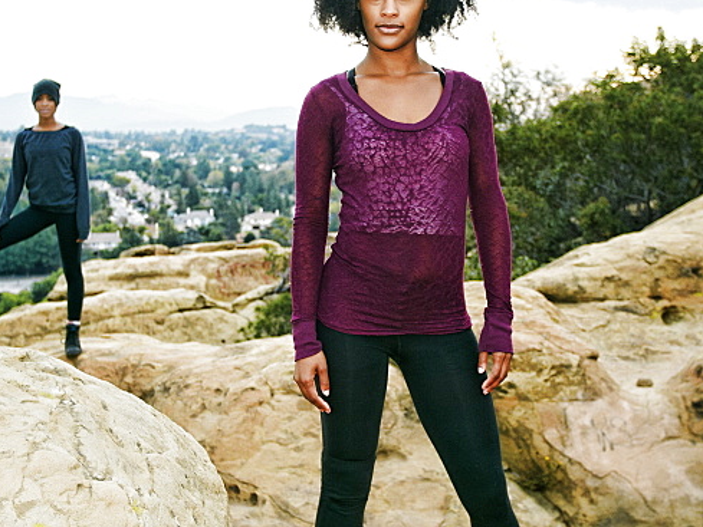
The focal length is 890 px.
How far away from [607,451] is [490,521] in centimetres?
235

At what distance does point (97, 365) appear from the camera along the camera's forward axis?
5.44m

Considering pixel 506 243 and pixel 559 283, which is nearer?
pixel 506 243

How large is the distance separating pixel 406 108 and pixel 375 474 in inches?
98.4

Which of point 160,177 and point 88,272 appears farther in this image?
point 160,177

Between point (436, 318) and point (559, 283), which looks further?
point (559, 283)

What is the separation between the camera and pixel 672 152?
1157cm

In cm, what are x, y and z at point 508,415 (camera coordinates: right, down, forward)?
(87, 84, 494)

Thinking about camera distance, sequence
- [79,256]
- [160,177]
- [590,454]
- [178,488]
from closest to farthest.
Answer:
[178,488]
[590,454]
[79,256]
[160,177]

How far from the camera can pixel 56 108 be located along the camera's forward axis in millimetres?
5605

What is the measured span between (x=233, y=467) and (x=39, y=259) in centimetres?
2506

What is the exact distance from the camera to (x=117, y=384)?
17.4ft

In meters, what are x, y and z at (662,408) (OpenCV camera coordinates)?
(1.73, 0.81, 4.96)

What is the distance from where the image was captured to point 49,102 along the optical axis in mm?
5539

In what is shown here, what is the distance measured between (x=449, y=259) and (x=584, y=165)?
10098 millimetres

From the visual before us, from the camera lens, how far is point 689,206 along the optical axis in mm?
8116

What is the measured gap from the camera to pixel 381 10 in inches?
106

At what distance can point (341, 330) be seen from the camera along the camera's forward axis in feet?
8.64

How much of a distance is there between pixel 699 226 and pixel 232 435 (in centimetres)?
390

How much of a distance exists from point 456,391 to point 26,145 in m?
3.87

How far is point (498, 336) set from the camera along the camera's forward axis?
8.83 ft

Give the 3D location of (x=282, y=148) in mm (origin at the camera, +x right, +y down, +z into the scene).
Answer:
(-4615, -7709, 59898)

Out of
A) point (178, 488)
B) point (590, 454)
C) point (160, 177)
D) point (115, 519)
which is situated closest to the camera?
point (115, 519)
